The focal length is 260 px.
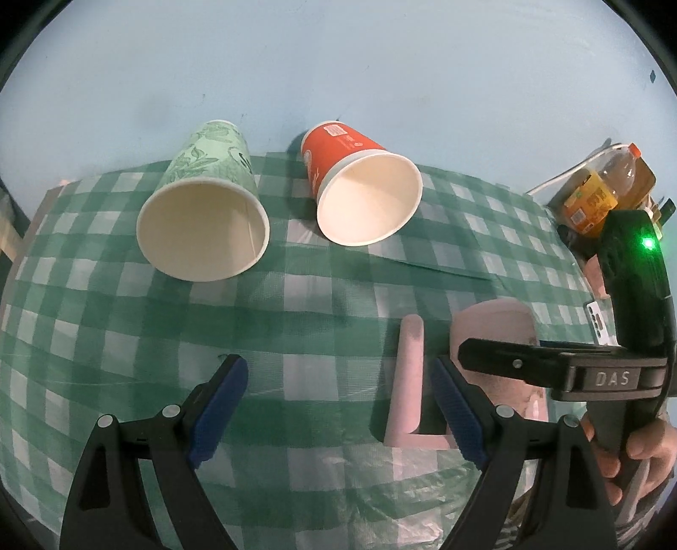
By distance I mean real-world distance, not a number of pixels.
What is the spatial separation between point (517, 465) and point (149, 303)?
21.7 centimetres

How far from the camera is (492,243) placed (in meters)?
0.280

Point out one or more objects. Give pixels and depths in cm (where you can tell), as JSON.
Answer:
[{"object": "bottle", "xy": [607, 186]}, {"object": "red cup", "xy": [360, 186], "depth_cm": 22.8}, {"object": "green cup", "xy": [207, 212], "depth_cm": 17.7}]

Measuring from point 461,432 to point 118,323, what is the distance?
0.704 feet

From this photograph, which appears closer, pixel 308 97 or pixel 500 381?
pixel 500 381

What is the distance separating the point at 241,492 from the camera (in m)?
0.108

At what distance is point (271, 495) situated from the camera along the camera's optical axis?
0.366 feet

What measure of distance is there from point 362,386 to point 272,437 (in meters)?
0.069

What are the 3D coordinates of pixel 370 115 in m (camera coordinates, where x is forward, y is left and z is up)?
(0.249, -0.036, 0.177)

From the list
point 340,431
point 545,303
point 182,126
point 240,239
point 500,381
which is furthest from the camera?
point 545,303

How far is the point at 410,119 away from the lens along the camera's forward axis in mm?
256

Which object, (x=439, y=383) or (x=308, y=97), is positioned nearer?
(x=439, y=383)

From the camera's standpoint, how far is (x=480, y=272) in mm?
248

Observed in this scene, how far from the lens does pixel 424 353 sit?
0.611ft

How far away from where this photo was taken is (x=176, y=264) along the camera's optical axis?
0.525 ft

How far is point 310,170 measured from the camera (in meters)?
0.208

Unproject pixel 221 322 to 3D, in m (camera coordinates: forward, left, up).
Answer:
(0.162, 0.079, -0.031)

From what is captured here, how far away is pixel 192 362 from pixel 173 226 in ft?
0.309
